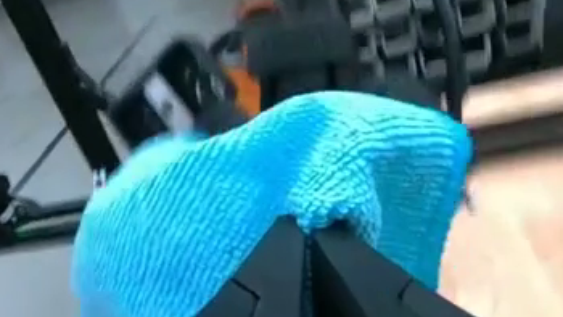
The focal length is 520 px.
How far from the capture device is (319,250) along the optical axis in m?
0.09

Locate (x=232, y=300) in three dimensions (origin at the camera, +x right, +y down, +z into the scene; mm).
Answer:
(-7, 18, 68)

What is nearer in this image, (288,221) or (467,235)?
(288,221)

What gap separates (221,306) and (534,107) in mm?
772

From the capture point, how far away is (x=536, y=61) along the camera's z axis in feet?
7.61

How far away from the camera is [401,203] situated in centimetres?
12.0

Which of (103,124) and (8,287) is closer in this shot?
(103,124)

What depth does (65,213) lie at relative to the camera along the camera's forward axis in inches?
32.91

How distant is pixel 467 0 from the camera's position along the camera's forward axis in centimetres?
224.9

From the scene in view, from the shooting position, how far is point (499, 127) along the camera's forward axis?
0.72 m

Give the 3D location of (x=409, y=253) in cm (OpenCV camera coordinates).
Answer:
(2.9, 2.2, 12.3)

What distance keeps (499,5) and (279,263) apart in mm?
2435

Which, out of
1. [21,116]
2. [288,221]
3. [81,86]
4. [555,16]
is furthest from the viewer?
[21,116]

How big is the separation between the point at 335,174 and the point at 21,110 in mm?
4070

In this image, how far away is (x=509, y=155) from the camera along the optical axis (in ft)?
2.28

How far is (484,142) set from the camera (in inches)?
27.77

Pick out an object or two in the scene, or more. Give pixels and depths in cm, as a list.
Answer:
- blue towel [264,208]: 11.1 cm

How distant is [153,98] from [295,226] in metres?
0.17
